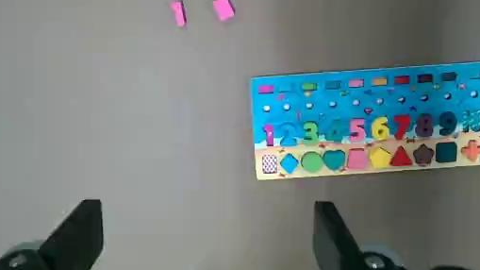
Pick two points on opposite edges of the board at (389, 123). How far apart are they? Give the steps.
Actual span: about 17.5 cm
Edges: (386, 69), (393, 170)
Apparent span = sqrt((393 - 386)^2 + (170 - 69)^2) = 101 px
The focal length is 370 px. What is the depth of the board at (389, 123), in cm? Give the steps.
Depth = focal length * actual span / apparent span = 370 * 17.5 / 101 = 64.1 cm
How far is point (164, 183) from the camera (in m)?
0.638
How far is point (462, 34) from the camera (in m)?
0.579
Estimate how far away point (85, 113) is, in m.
0.615
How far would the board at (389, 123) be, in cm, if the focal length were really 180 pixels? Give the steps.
Depth = focal length * actual span / apparent span = 180 * 17.5 / 101 = 31.2 cm
